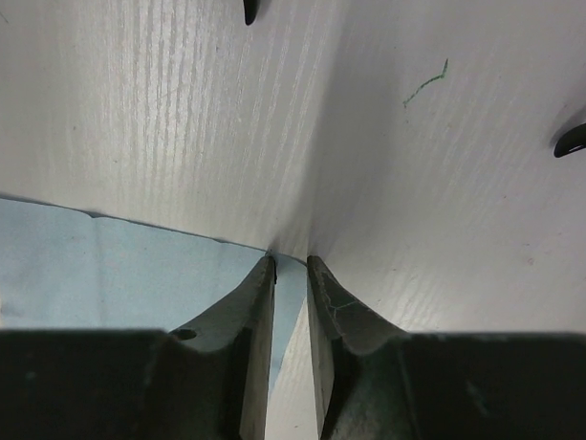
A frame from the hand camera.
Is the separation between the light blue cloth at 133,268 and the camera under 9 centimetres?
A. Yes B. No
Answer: B
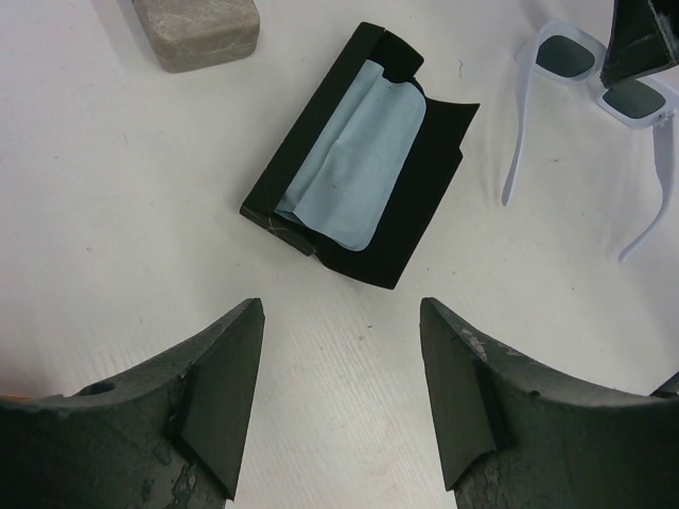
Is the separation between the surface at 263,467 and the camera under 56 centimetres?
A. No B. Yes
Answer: B
